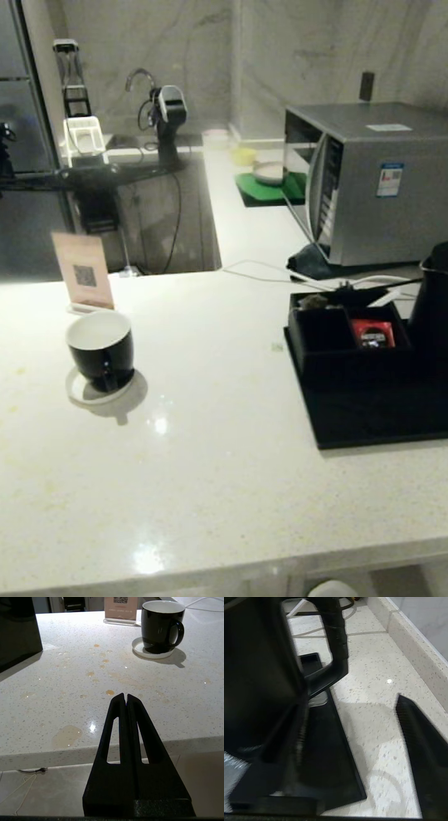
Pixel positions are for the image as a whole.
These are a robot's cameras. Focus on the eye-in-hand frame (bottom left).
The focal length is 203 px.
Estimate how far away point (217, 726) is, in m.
0.312
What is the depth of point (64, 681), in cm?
40.3
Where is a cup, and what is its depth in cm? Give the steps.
Position in the image: (161, 626)
Edges: (141, 626), (183, 628)
Apparent size = sqrt((183 - 141)**2 + (628 - 626)**2) = 42 px
Real size ~ 9.5 cm
Distance = focal length * real size / apparent size = 203 * 9.5 / 42 = 45.9 cm
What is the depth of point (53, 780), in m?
1.201
